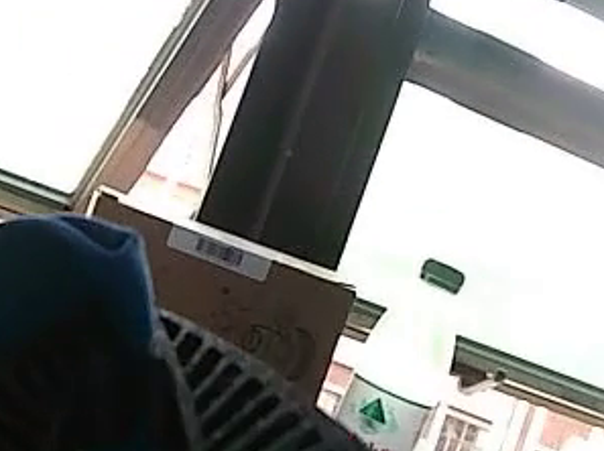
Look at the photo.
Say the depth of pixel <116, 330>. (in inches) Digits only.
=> 4.9
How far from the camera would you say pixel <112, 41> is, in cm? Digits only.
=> 86.9
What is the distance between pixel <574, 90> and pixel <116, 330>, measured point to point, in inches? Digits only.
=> 30.5
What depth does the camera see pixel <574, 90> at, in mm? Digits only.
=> 841
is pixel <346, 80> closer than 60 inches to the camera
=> yes
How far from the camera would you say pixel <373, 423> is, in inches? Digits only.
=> 25.6
